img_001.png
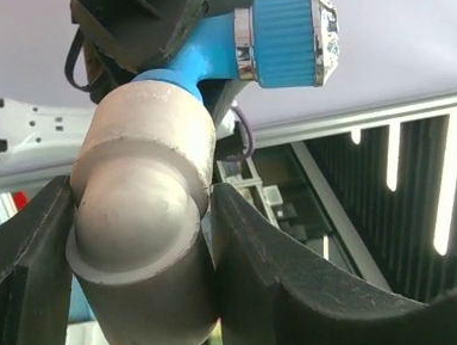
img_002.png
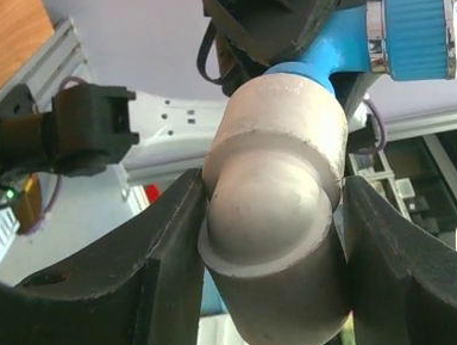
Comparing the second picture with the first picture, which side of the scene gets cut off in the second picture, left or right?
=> right
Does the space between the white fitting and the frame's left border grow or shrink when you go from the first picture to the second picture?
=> grow
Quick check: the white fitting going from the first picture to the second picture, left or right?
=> right
